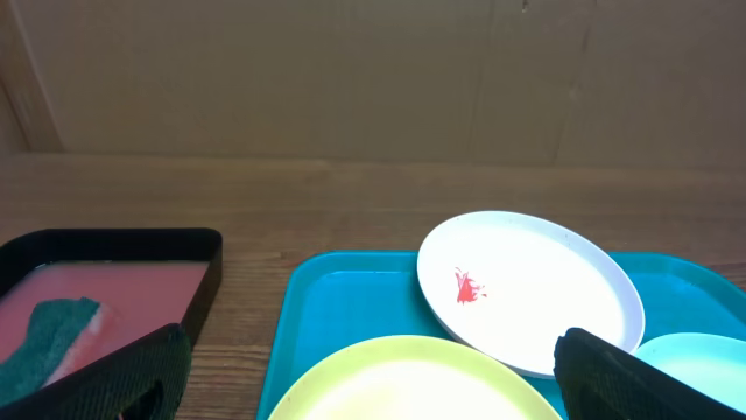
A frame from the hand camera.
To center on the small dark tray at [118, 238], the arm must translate left.
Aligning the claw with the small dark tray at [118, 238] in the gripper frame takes 24.2cm left and 10.8cm down.
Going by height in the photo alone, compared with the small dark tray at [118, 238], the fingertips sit lower.
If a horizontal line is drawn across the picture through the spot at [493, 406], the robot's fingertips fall above it.
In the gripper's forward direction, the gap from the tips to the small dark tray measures 23.7cm.
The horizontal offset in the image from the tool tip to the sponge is 22.5cm left.
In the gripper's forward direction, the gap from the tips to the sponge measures 12.8cm.
